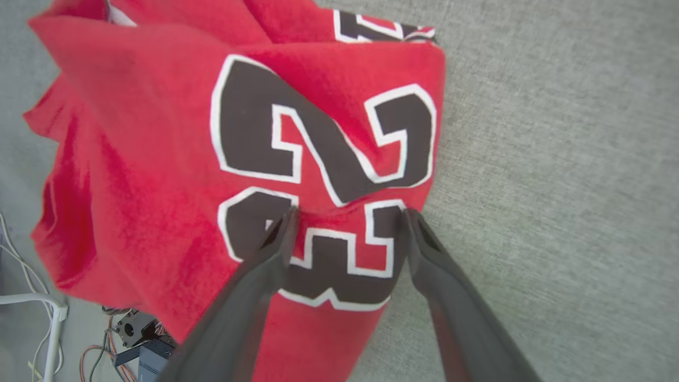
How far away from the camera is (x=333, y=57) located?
9.1 cm

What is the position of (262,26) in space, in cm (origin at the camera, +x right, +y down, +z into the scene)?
(-3.2, -7.0, 11.0)

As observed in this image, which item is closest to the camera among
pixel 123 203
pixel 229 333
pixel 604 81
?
pixel 229 333

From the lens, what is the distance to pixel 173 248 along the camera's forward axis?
0.12 metres

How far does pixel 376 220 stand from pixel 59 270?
175 mm

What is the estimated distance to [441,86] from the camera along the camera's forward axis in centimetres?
9.1

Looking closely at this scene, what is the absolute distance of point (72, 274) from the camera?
13.7 cm

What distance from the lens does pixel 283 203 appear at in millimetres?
104

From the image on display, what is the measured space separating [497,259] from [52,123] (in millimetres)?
248

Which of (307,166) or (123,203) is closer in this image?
(307,166)

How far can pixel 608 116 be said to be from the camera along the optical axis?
0.293ft

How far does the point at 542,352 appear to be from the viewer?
4.05 inches

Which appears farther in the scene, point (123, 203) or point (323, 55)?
point (123, 203)

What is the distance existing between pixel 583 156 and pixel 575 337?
0.236ft

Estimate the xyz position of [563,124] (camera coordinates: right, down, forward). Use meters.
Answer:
(0.084, -0.024, 0.093)

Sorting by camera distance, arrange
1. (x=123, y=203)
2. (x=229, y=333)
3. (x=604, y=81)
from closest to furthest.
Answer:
(x=229, y=333)
(x=604, y=81)
(x=123, y=203)

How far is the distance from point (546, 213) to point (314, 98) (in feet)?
0.33

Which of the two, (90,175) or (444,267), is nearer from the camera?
(444,267)

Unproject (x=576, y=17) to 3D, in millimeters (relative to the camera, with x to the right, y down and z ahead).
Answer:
(88, -64, 90)

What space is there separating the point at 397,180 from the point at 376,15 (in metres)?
0.07

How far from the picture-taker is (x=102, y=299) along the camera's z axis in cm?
13.9

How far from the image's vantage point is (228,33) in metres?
0.11
